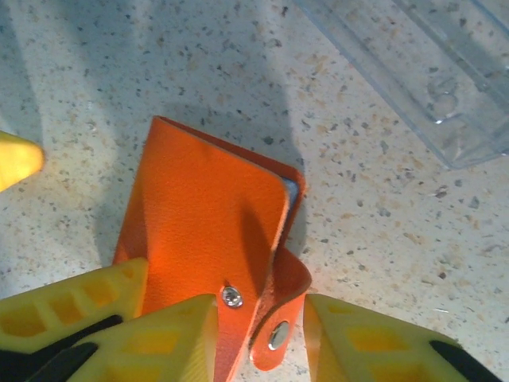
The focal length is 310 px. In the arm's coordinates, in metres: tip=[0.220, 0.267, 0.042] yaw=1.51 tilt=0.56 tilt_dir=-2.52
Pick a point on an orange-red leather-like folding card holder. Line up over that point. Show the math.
Orange-red leather-like folding card holder: at (212, 206)
Where the gripper would land: (272, 297)
Offset right in the picture ≈ -0.022 m
Offset up in the picture ≈ 0.030 m
Picture right, in the arm's axes = (cos(yaw), sin(yaw)) = (cos(1.51), sin(1.51)) = (0.061, 0.998)
Picture up, in the arm's axes = (-sin(yaw), cos(yaw)) = (-0.998, 0.061)
Move = offset right × picture right + offset up × picture up = -0.022 × (0.061, 0.998) + 0.030 × (-0.998, 0.061) = (-0.031, -0.020) m
Goal = tip + move = (0.220, 0.267) + (-0.031, -0.020) = (0.189, 0.247) m
Distance to move = √((-0.031)² + (-0.020)²) = 0.037 m
Already lined up (within 0.02 m)? 0.037 ≥ 0.02, so no
